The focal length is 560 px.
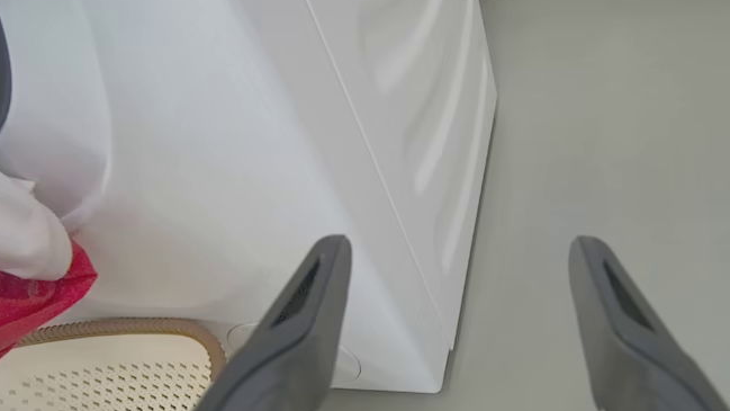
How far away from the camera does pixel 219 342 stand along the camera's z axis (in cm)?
47.3

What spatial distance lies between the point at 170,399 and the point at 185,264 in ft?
0.66

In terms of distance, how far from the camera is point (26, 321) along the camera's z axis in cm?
35.1

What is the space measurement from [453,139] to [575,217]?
0.17 m

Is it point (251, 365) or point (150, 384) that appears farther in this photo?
point (150, 384)

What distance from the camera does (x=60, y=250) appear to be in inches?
14.18

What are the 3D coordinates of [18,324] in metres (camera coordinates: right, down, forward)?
(-0.201, 0.070, 0.347)

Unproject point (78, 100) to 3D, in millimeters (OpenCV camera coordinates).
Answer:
(-159, -58, 330)

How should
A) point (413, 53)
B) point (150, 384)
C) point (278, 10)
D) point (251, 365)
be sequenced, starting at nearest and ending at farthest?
point (251, 365)
point (278, 10)
point (413, 53)
point (150, 384)

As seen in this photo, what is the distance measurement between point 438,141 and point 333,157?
7.87 inches

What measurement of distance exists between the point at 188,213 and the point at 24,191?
9.3cm

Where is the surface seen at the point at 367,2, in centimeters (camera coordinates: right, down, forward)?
(0.1, -12.8, 35.4)

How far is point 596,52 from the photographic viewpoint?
789 mm

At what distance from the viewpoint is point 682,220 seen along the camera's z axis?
529 mm

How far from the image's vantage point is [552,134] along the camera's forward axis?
69.1cm

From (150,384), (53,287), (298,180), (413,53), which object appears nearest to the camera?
(298,180)

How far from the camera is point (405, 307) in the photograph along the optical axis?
1.292 feet

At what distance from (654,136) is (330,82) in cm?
48.7

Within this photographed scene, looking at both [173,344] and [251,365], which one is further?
[173,344]

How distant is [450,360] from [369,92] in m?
0.28

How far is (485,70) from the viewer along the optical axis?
27.58 inches

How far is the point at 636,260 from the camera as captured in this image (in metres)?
0.52
